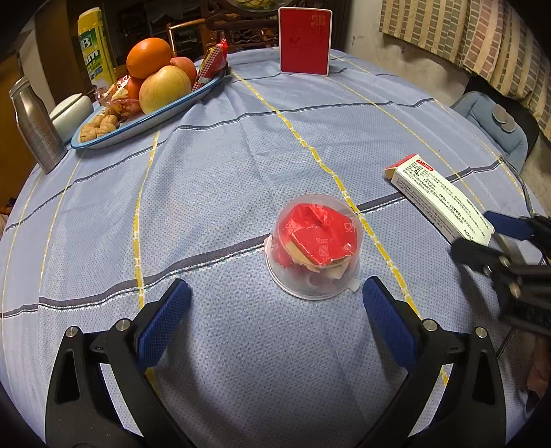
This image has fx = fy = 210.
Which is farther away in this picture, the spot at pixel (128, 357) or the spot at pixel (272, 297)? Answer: spot at pixel (272, 297)
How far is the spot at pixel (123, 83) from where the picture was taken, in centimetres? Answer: 20.0
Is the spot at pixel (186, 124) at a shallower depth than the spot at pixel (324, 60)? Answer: yes
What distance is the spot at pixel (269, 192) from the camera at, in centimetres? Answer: 14.8
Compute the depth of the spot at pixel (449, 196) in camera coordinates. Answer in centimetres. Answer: 12.0
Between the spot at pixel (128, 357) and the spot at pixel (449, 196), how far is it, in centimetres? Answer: 20.5
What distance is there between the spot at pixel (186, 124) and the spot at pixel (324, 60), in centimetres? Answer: 27.6
